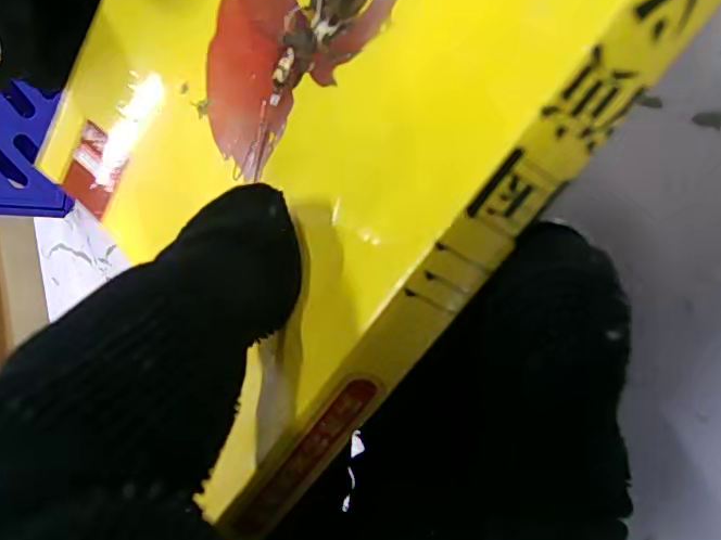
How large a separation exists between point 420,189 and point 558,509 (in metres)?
0.048

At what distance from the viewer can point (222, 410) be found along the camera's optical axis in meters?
0.071

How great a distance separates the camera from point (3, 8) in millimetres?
102

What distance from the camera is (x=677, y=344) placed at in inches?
3.73

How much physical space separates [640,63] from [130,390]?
0.072 metres

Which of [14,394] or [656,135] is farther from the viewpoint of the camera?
[656,135]

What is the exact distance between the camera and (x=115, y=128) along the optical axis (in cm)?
15.5

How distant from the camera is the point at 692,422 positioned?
93 mm

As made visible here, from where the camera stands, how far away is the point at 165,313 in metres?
0.067

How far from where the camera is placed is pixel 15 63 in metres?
0.106

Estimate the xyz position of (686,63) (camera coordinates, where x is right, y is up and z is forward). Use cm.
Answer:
(4.8, 3.1, 9.5)

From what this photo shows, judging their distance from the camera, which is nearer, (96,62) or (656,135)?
(656,135)

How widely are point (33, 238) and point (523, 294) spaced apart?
0.727 meters

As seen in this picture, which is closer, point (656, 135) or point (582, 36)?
point (582, 36)

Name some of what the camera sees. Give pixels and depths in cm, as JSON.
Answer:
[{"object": "yellow book", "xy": [442, 98], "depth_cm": 8.8}]

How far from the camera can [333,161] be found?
101 mm

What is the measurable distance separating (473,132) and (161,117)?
0.297 feet

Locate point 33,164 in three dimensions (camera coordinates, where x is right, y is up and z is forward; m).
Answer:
(-0.206, 0.067, 0.353)
